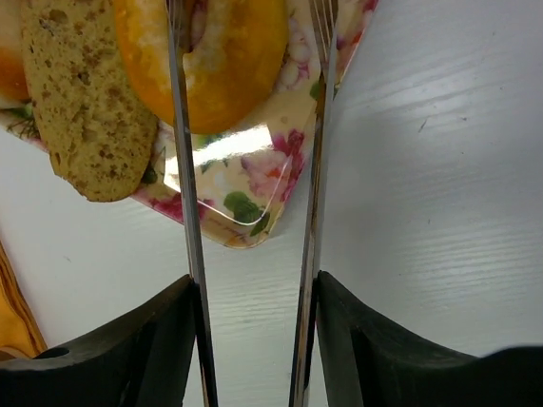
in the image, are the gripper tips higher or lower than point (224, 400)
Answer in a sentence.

In the image, the gripper tips appear higher than point (224, 400).

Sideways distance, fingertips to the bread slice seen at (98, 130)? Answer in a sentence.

Measured sideways from the fingers, the position of the bread slice seen at (98, 130) is 86 mm to the left.

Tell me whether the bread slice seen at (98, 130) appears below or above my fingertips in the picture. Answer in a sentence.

In the picture, the bread slice seen at (98, 130) is above the fingertips.

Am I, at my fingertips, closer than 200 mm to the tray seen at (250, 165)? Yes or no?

yes

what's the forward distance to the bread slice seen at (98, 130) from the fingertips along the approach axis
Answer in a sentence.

Only counting the approach direction, the bread slice seen at (98, 130) is forward of the fingertip plane by 89 mm.

